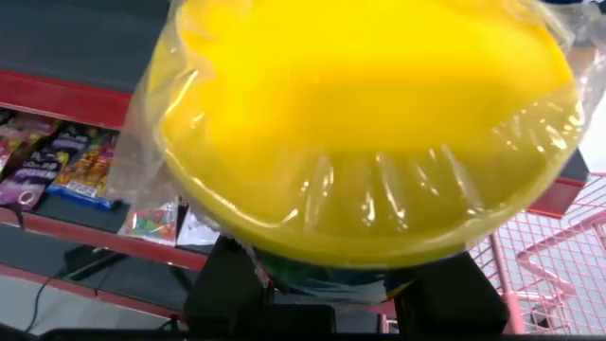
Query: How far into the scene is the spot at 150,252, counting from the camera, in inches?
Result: 25.7
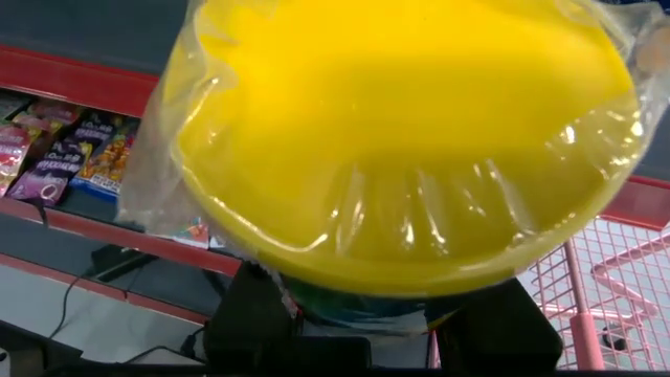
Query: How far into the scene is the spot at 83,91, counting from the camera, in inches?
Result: 12.2
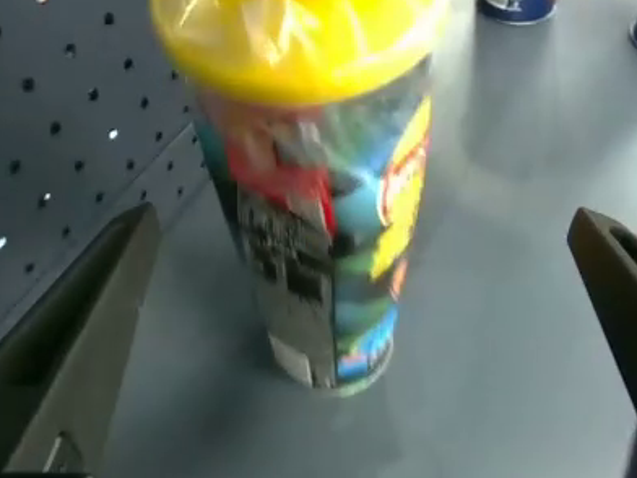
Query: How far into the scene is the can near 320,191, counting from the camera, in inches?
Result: 5.7
